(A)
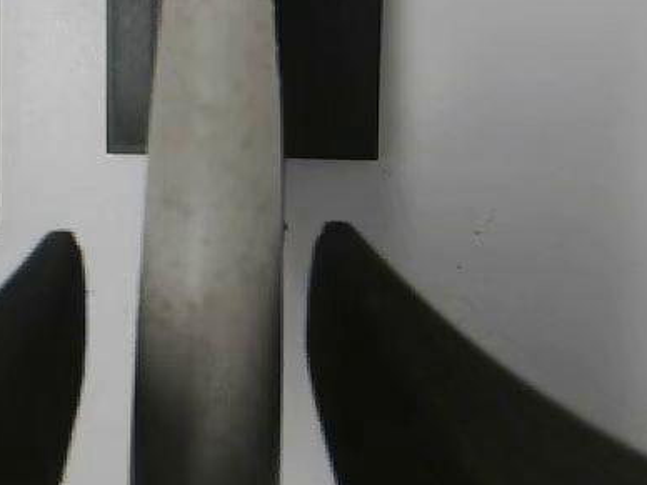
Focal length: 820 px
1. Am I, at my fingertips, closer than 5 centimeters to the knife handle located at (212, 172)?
Yes.
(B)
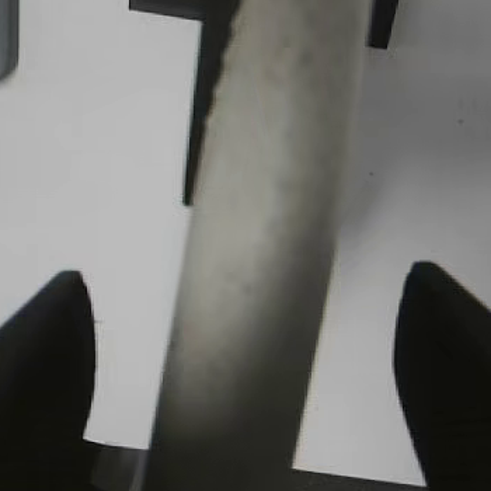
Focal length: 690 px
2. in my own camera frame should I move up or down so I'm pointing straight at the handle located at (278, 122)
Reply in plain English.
In the camera picture, the jaws need to travel toward the handle located at (278, 122) by going up.
